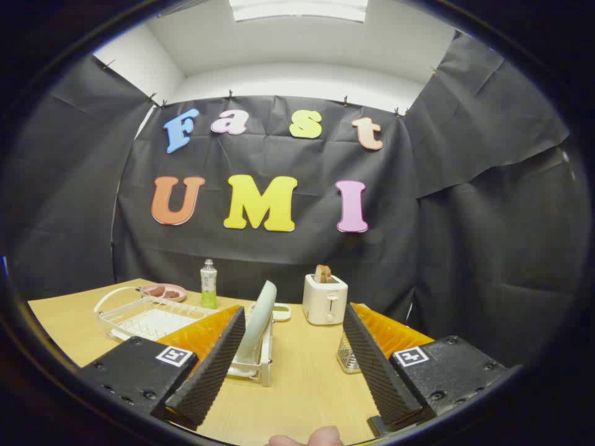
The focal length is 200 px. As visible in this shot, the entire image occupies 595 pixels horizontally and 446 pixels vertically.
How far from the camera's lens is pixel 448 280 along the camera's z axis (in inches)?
25.23

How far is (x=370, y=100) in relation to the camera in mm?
1046

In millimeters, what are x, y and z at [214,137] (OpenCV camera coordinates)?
(-474, -565, 977)

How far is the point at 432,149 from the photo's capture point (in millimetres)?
763

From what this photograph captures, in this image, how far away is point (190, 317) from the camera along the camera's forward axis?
50.5 cm

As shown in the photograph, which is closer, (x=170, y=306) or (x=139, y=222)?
(x=170, y=306)

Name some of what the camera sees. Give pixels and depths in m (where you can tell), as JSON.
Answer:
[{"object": "small white dish rack", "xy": [261, 367], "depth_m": 0.229}, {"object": "white wire tray", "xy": [150, 317]}, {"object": "pink dish", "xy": [163, 290], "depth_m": 0.697}, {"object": "green bottle", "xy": [209, 285], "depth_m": 0.651}, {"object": "mesh basket", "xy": [348, 357]}, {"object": "white toaster", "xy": [325, 300], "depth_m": 0.577}]

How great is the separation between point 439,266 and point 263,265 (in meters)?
0.84

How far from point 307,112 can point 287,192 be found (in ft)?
1.97

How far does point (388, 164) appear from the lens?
38.27 inches

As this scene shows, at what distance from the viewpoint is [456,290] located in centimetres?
57.2

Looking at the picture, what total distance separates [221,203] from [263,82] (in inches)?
41.53

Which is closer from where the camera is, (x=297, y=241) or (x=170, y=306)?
(x=170, y=306)

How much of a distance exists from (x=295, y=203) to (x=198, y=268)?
61.4 centimetres

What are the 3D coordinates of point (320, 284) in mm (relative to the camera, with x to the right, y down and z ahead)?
(72, 223, 602)

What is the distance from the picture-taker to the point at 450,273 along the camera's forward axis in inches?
24.98

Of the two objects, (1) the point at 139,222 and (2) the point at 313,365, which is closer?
(2) the point at 313,365

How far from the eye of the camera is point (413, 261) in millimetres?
914
